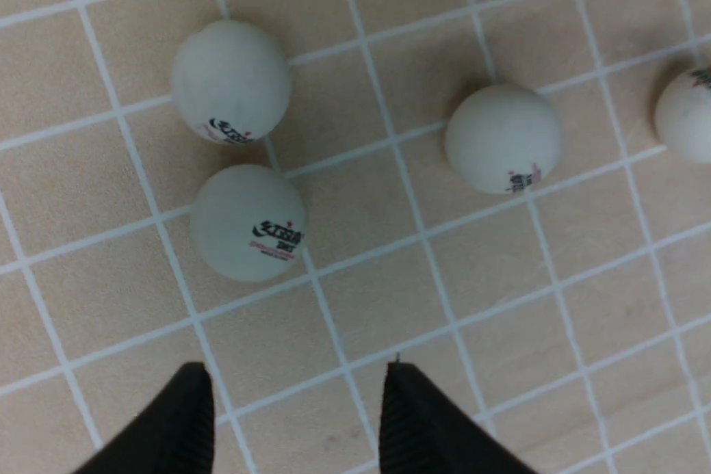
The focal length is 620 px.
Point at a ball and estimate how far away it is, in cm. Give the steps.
Location: (505, 135)
Opposite edges: (465, 100), (543, 177)
Apparent size = √((543 - 465)² + (177 - 100)²) = 110 px
Real size ≈ 3.8 cm
Distance from the camera = focal length × real size / apparent size = 620 × 3.8 / 110 = 21.4 cm
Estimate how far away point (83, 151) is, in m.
0.217
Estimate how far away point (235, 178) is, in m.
0.197
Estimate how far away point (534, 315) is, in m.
0.256
